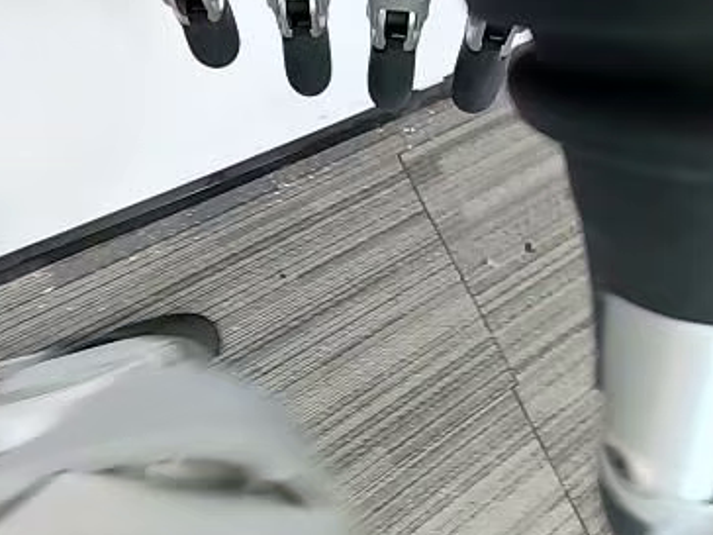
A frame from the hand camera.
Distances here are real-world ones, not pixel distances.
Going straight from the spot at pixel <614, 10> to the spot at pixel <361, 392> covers 0.618 metres.
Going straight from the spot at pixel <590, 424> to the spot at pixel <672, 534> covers 0.742 metres.
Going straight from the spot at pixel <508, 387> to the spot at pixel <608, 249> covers 0.684 metres.
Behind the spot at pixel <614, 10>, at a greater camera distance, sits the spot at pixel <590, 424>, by 0.704 metres.
